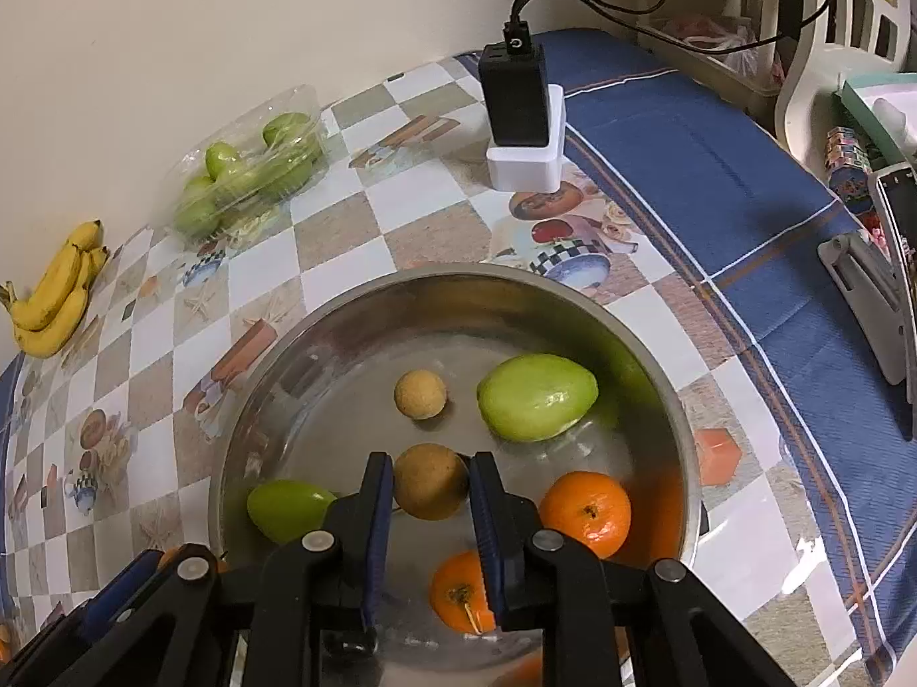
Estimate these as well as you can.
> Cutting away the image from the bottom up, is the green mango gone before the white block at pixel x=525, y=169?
yes
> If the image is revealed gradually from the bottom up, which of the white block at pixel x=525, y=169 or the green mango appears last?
the white block
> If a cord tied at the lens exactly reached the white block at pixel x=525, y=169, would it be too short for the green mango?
no
